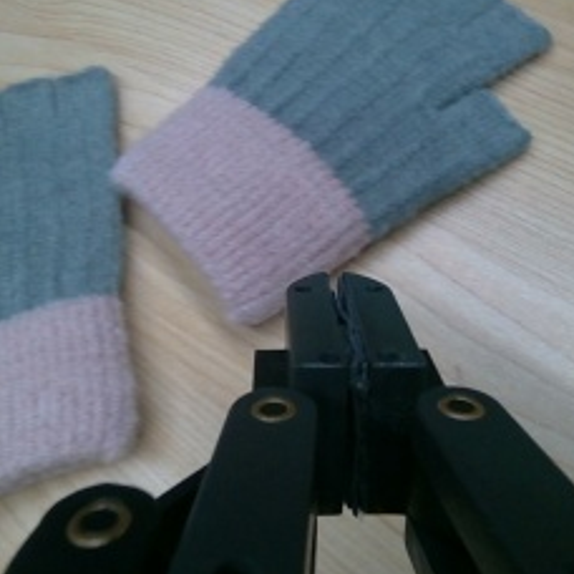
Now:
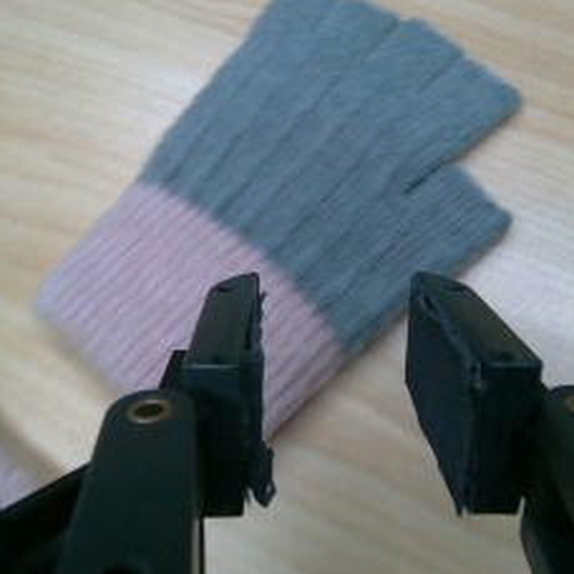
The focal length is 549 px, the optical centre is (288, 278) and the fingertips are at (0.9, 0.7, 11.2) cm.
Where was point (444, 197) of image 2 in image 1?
[473, 114]
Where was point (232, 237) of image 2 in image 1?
[285, 131]
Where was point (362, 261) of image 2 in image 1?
[395, 158]
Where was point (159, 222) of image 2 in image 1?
[224, 116]
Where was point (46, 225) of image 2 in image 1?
[126, 121]
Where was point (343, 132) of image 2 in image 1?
[389, 55]
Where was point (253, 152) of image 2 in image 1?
[309, 67]
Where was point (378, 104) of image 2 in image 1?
[423, 35]
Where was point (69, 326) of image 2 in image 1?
[142, 188]
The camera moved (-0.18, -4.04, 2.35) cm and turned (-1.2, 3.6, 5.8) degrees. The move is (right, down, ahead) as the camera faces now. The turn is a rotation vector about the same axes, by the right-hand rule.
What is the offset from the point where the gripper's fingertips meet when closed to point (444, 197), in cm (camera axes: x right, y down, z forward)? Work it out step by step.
Same point in image 1: (473, 114)
Lens distortion: small
Corrected for the turn = (473, 114) rotated by (1.2, -3.6, -5.8) degrees = (419, 89)
Shift in y = 89 - 197 = -108 px
Pixels from centre = 89 - 278 = -189 px
Depth = (focal length * move down - pixels from centre * move ahead) / shift = (549 * (-4.04) - (-189) * 2.35) / (-108) = (-2217.96 - (-444.15)) / (-108) = -1773.81 / (-108) = 16.4 cm
Right of the camera = (x - centre x) * depth / focal length = (444 - 288) * 16.4 / 549 = 4.7 cm
Down from the camera = (y - centre y) * depth / focal length = (197 - 278) * 16.4 / 549 = -2.4 cm
From the fingertips = (right, down, depth) - fingertips = (4.7, -2.4, 16.4) - (0.9, 0.7, 11.2) = (3.8, -3.1, 5.2) cm
Between the fingers? no
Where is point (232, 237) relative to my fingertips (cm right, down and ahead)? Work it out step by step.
Same point in image 1: (285, 131)
Lens distortion: small
Corrected for the turn = (285, 131) rotated by (1.2, -3.6, -5.8) degrees = (235, 121)
Shift in y = 121 - 237 = -116 px
Pixels from centre = 121 - 278 = -157 px
Depth = (focal length * move down - pixels from centre * move ahead) / shift = (549 * (-4.04) - (-157) * 2.35) / (-116) = (-2217.96 - (-368.95)) / (-116) = -1849.01 / (-116) = 15.9 cm
Right of the camera = (x - centre x) * depth / focal length = (232 - 288) * 15.9 / 549 = -1.6 cm
Down from the camera = (y - centre y) * depth / focal length = (237 - 278) * 15.9 / 549 = -1.2 cm
From the fingertips = (right, down, depth) - fingertips = (-1.6, -1.2, 15.9) - (0.9, 0.7, 11.2) = (-2.5, -1.9, 4.7) cm
Between the fingers? no
